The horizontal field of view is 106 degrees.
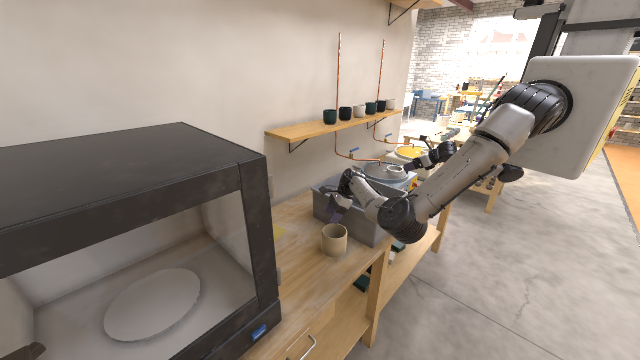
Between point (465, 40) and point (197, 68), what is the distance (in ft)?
27.080

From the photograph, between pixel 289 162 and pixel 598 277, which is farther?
pixel 598 277

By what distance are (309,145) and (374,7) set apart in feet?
3.198

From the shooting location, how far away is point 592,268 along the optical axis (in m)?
2.135

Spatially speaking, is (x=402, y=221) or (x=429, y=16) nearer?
(x=402, y=221)

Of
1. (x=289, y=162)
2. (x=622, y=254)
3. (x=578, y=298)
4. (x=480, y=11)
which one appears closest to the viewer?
(x=289, y=162)

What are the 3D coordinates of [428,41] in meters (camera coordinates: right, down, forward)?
(3.341, -4.264, 7.450)

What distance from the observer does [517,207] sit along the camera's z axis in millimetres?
3042

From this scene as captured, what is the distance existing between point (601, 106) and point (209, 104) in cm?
115.4

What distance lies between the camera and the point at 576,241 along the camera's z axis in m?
2.462

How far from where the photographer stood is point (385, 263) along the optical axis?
1.229 metres

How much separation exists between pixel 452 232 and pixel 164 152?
2757mm

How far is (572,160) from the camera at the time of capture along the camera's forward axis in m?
0.575

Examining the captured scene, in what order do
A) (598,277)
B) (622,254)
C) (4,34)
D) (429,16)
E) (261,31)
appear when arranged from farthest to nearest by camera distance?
(429,16)
(622,254)
(598,277)
(261,31)
(4,34)

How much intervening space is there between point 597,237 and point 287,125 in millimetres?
3420

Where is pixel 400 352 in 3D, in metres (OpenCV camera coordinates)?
(0.498, 1.067, 1.497)

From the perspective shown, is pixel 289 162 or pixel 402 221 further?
pixel 289 162

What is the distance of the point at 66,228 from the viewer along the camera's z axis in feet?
1.079

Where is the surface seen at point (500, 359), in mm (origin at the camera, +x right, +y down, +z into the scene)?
(1094, 1088, 1466)

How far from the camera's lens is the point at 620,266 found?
2159 millimetres

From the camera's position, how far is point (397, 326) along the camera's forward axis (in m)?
1.645

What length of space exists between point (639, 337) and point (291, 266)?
2.402 meters

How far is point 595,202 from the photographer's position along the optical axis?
3.173 metres
